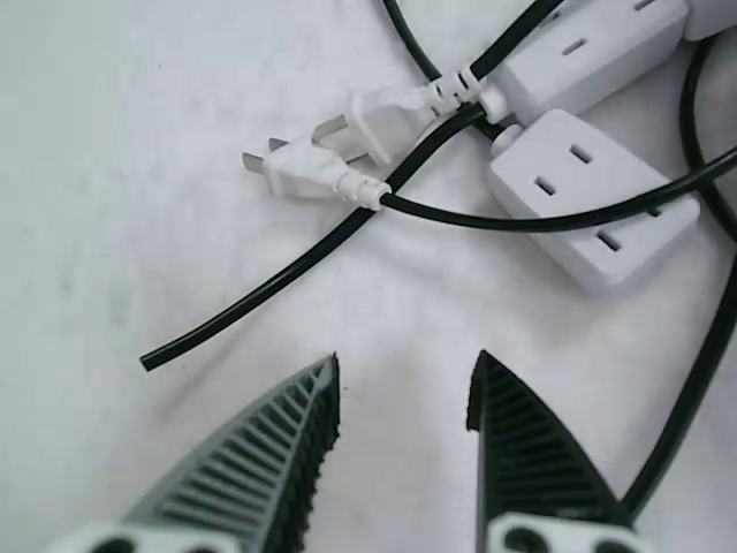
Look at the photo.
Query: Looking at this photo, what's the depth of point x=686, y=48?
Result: 5.4in from the camera.
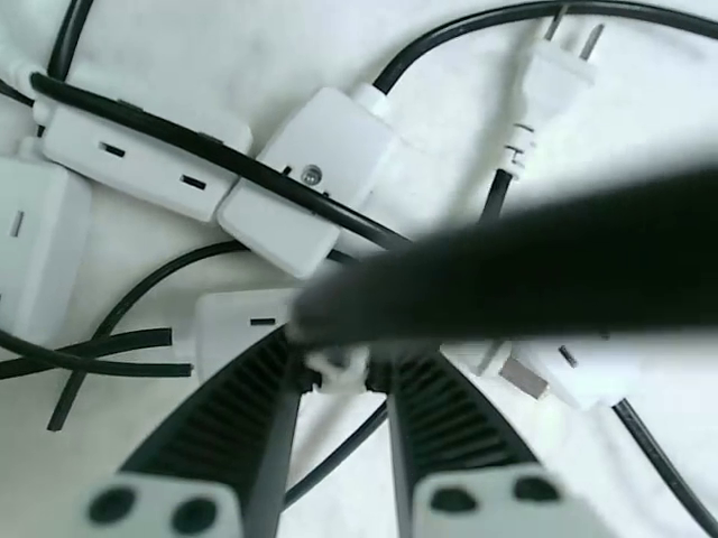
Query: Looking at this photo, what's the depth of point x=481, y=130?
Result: 5.6in from the camera.
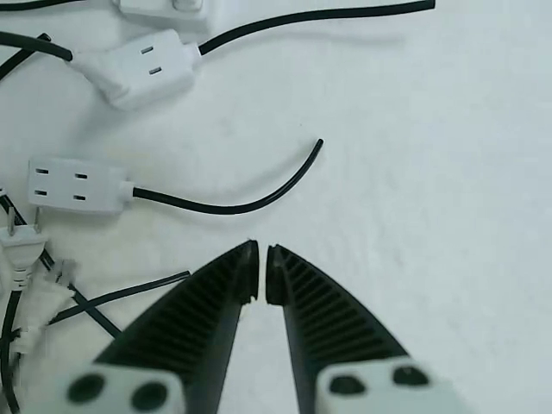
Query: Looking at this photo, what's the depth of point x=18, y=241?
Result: 9.2in from the camera.
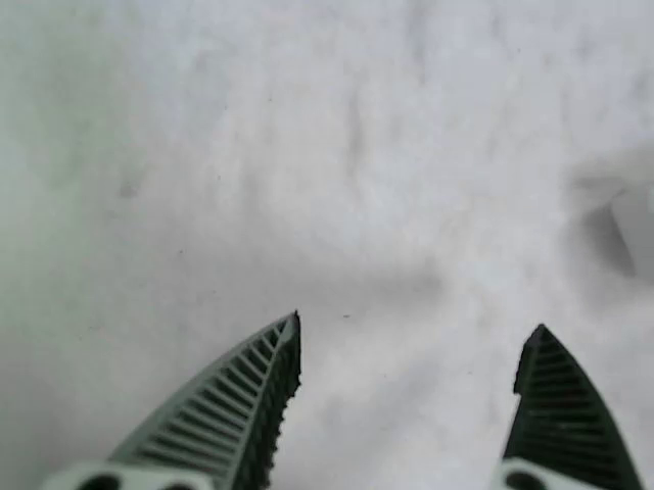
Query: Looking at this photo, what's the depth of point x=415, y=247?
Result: 5.3in from the camera.
